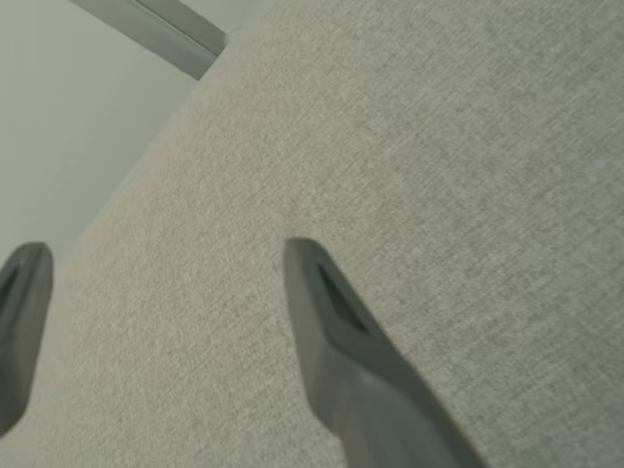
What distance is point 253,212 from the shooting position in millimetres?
289

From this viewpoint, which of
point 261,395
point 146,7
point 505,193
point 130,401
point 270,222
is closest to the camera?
point 505,193

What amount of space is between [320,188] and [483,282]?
87 mm

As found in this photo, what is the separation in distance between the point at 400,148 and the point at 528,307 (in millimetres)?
81

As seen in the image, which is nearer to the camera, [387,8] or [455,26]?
[455,26]

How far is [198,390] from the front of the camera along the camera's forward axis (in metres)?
0.263

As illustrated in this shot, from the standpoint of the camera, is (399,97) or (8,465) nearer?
(399,97)

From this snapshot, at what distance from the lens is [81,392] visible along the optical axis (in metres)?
0.343

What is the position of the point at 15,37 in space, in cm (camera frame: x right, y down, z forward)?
(-35.7, -24.5, 65.2)

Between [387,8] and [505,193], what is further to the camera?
[387,8]

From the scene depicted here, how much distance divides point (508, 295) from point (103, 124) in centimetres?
68.2

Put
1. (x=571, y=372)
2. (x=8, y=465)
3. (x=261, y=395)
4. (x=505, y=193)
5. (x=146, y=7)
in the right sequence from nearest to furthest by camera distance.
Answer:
(x=571, y=372), (x=505, y=193), (x=261, y=395), (x=8, y=465), (x=146, y=7)

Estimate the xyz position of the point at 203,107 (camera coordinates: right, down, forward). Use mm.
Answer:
(-73, -88, 401)

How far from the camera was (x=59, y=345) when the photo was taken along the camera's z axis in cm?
40.4

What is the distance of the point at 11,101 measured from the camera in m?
0.697

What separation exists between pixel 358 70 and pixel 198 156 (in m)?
0.126

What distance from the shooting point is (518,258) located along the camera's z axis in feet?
0.627

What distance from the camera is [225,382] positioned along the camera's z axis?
0.831 feet

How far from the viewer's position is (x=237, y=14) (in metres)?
0.732

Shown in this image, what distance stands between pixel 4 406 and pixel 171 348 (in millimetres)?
218

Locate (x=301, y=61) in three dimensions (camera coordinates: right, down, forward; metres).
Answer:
(-0.005, -0.093, 0.321)

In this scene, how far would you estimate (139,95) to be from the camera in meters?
0.750

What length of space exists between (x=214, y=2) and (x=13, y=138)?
0.324 m
